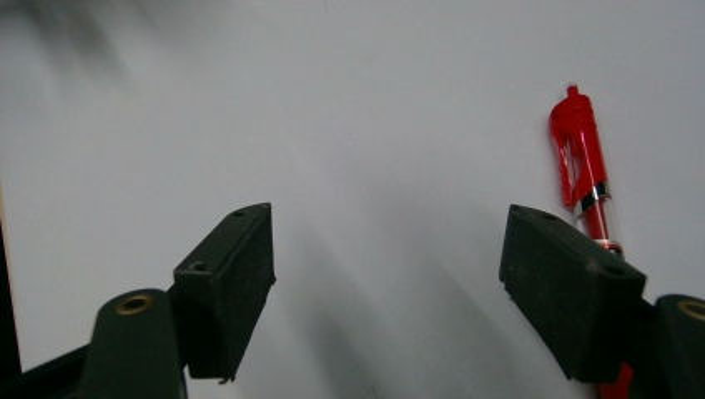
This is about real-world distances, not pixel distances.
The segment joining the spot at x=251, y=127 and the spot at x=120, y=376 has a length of 0.140 meters.
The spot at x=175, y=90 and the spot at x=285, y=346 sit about 0.155 meters from each other.
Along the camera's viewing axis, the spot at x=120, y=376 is 0.047 meters out.
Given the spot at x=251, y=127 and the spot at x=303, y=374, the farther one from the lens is the spot at x=251, y=127.
